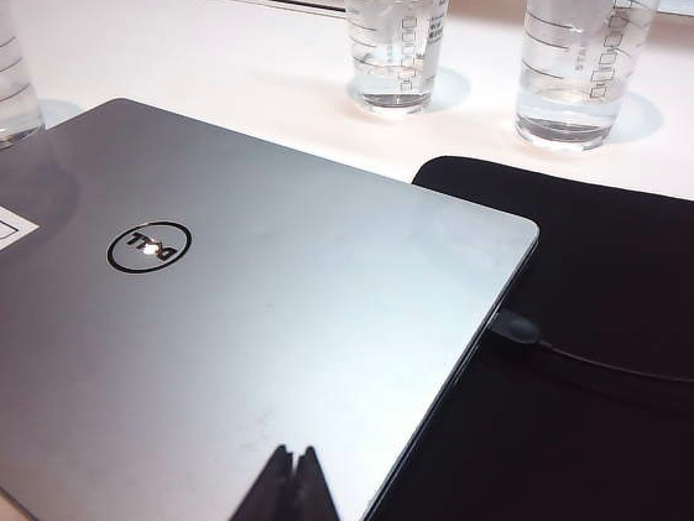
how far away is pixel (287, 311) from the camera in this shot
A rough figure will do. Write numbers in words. Two hundred forty-three millimetres
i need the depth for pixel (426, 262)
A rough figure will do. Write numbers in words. Two hundred sixty-three millimetres
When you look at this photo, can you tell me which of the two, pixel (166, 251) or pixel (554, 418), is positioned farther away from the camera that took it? Pixel (166, 251)
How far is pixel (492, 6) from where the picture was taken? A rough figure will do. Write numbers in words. Six hundred twenty millimetres
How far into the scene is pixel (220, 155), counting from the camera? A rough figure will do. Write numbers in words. Three hundred forty-four millimetres
